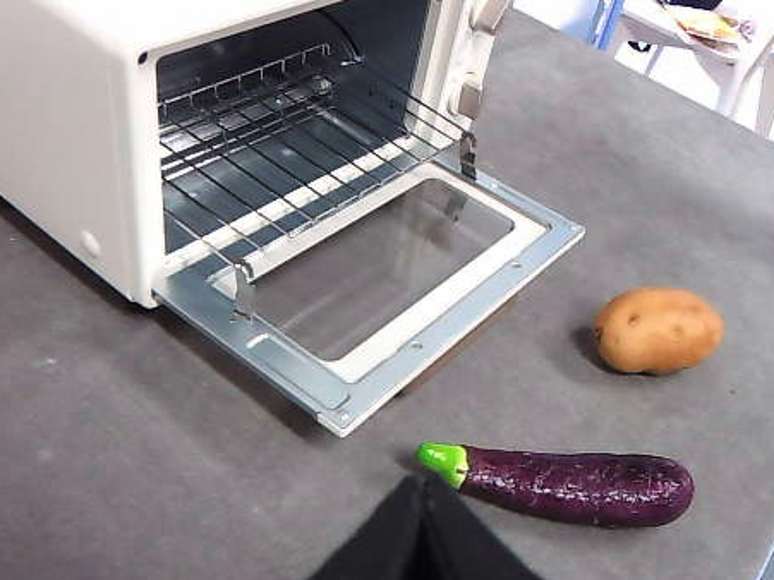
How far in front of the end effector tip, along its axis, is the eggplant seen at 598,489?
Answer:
11.7 inches
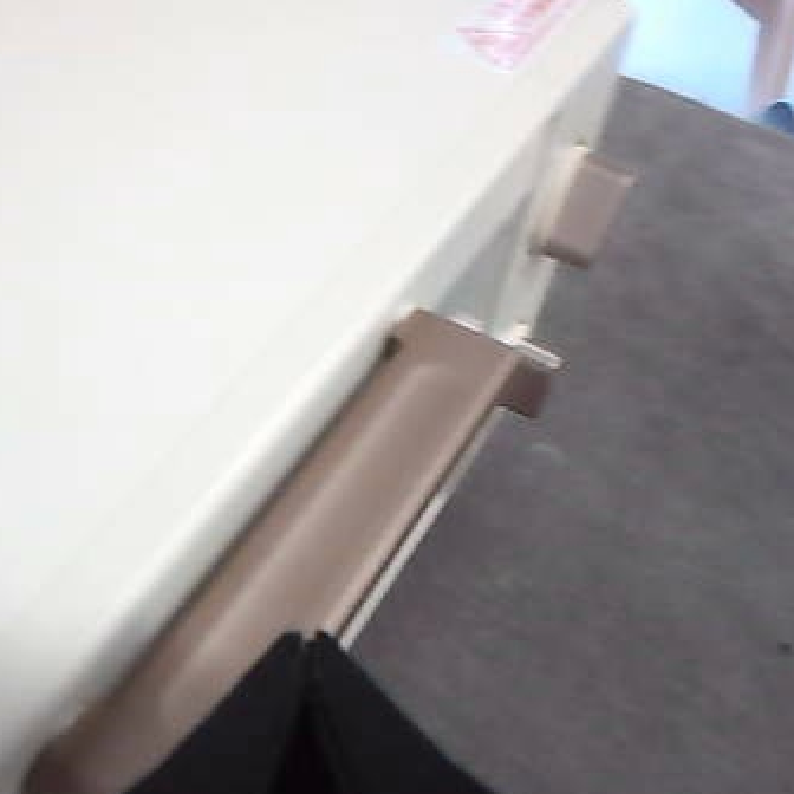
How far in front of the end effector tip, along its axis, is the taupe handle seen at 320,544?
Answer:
2.8 inches
